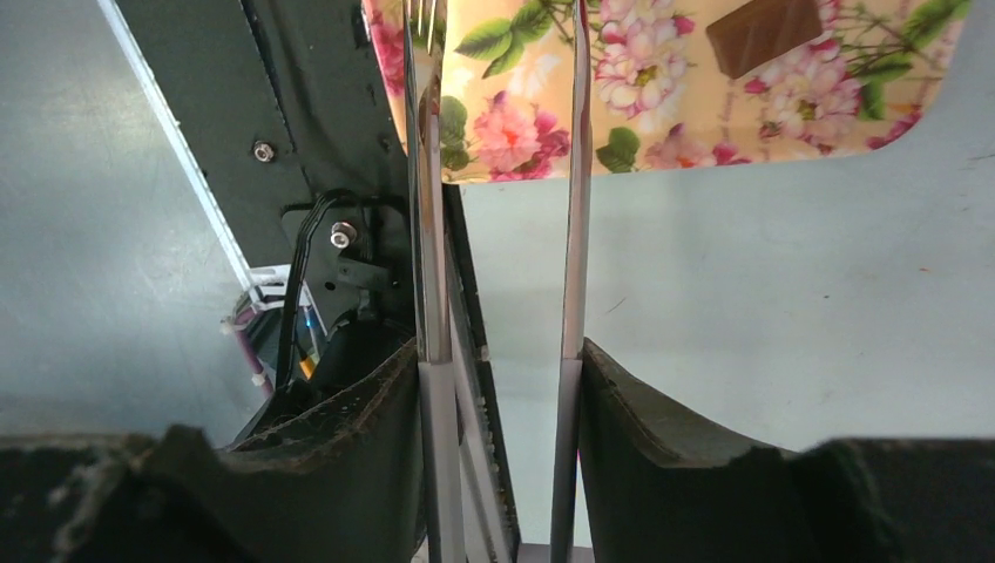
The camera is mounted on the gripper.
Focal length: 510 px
<question>In a selfie-style mirrored version of this photo, is the floral tray at (838, 96) on the left side?</question>
<answer>yes</answer>
<question>If you covered the right half of this photo with your hand, would most of the floral tray at (838, 96) still be visible?</question>
<answer>no</answer>
